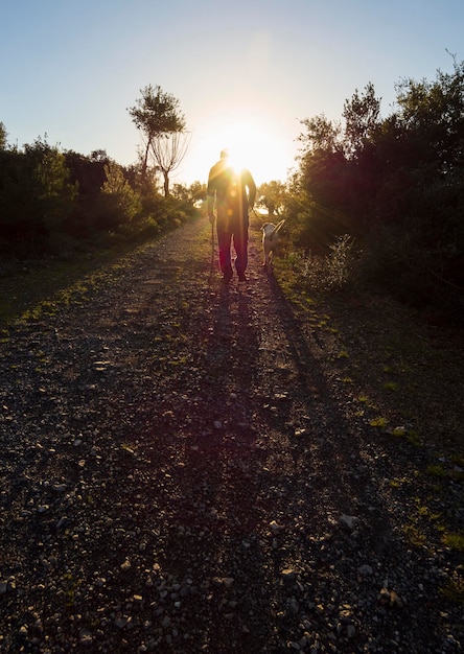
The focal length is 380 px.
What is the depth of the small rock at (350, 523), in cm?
289.8
